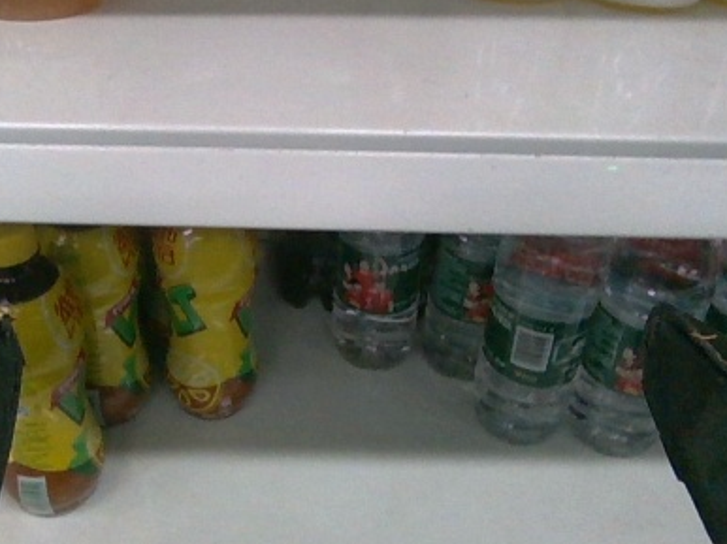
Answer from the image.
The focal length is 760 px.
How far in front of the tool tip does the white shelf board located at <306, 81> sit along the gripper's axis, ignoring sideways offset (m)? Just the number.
0.212
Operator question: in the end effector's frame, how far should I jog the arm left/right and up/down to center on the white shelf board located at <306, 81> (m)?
0.013 right and 0.051 down
